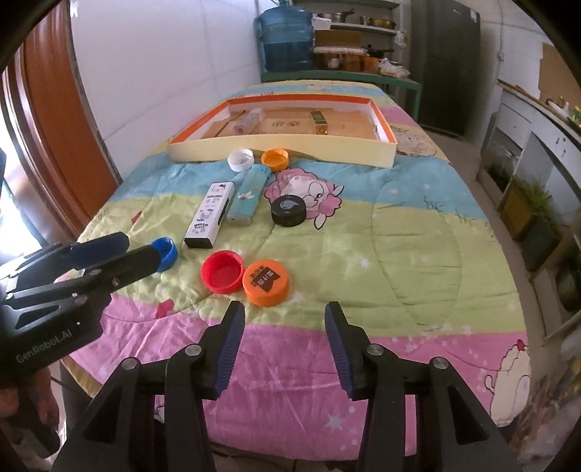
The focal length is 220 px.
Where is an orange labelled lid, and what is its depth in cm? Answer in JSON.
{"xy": [265, 279], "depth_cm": 14.0}
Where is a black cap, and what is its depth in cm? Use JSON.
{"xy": [289, 208], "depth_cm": 18.0}
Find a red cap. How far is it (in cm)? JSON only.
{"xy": [222, 269], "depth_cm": 15.8}
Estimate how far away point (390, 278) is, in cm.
14.5
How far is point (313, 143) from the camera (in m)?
0.23
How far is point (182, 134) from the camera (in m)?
0.29
